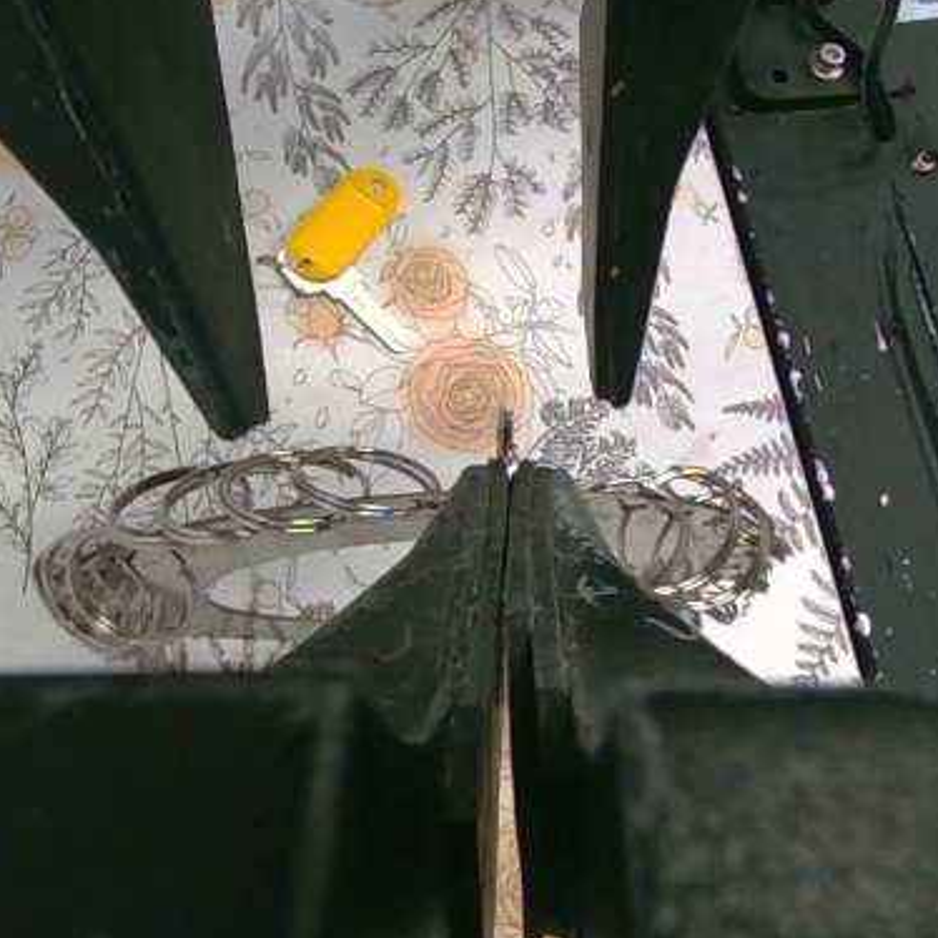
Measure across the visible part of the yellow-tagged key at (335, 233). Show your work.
Real size ≈ 4.8 cm
Edge pixels: (297, 272), (391, 178)
Size in the image = √((391 - 297)² + (272 - 178)²) = 133 px
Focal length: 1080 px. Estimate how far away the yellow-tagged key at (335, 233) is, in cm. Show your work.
Distance from the camera = focal length × real size / size in the image = 1080 × 4.8 / 133 = 39.0 cm
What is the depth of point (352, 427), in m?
0.344
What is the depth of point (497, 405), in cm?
35.5
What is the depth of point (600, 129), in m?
0.123
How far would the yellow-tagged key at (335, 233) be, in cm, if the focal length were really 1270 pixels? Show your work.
Distance from the camera = focal length × real size / size in the image = 1270 × 4.8 / 133 = 45.8 cm
